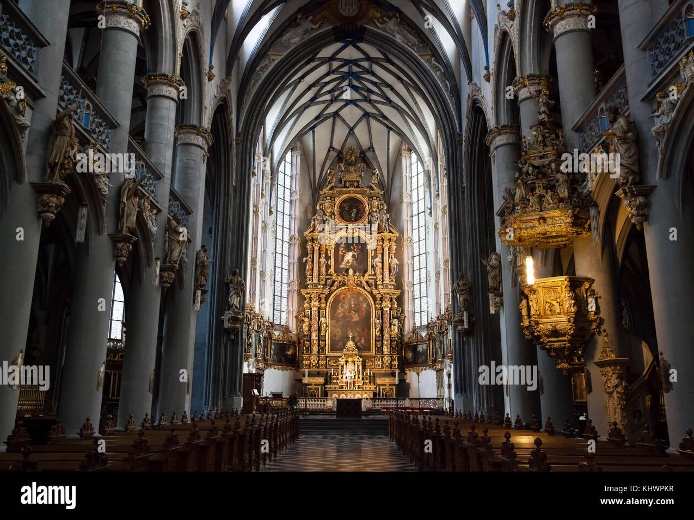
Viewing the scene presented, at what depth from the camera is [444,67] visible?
70.8 ft

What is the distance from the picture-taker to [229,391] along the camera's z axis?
20.0 m

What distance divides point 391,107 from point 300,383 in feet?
52.9

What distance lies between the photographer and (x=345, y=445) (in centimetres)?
1494

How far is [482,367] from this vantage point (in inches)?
697

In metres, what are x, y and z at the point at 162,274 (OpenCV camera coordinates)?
(-3.99, 0.31, 12.35)

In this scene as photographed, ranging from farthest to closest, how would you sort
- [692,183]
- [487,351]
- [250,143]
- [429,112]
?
[429,112]
[250,143]
[487,351]
[692,183]

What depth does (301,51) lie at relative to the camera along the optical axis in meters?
23.3

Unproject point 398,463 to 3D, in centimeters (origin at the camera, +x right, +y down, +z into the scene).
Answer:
(100, 395, 1107)

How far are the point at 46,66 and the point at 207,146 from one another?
872cm

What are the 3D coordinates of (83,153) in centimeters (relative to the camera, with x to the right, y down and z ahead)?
(-405, -163, 877)

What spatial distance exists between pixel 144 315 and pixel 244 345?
1014 centimetres

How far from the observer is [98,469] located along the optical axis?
3.94m

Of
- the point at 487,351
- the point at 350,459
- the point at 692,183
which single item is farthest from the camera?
the point at 487,351

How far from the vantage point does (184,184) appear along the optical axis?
1537cm

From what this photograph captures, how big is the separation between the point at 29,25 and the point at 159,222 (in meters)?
5.72

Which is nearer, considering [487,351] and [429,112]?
[487,351]

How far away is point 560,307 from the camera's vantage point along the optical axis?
864 cm

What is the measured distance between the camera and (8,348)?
6627 millimetres

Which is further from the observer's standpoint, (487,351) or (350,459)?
(487,351)

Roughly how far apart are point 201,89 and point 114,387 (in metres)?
10.8

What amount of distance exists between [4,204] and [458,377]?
17.1 metres
